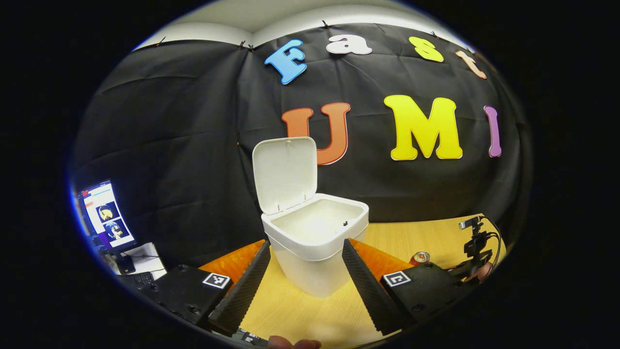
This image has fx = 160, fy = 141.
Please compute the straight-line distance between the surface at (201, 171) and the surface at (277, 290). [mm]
643 millimetres
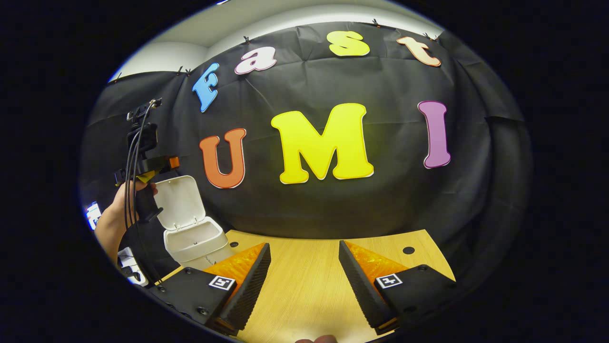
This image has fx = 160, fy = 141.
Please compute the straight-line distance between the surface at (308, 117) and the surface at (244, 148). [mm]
318 millimetres
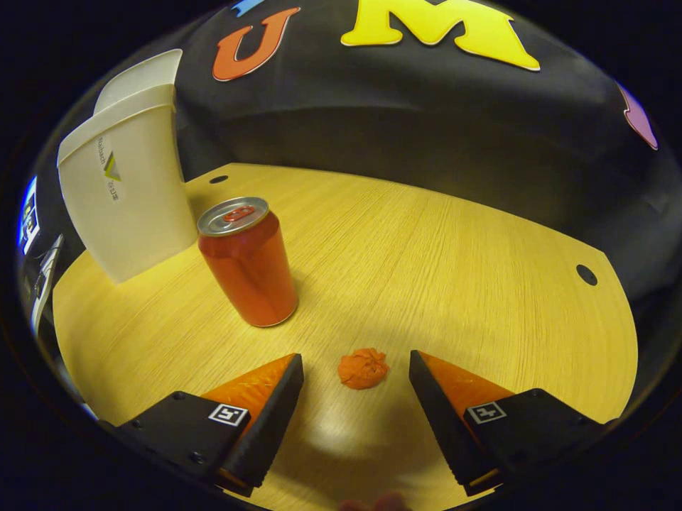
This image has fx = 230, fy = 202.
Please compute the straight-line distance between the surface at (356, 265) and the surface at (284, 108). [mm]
433 millimetres
